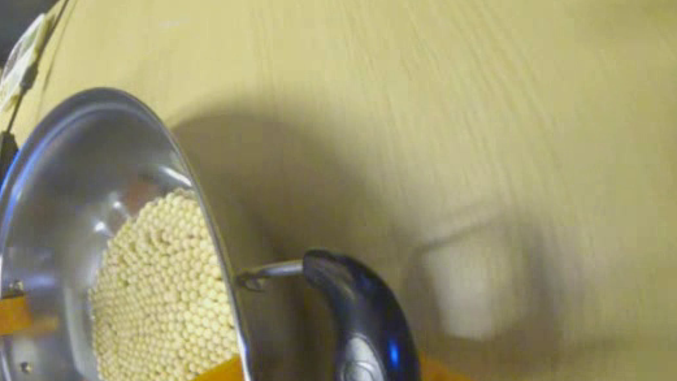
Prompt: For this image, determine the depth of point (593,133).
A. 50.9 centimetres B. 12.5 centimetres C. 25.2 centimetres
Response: B

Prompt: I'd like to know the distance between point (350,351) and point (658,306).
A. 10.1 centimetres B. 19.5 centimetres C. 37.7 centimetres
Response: A

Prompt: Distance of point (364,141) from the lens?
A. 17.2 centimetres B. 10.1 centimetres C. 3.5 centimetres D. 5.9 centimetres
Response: A

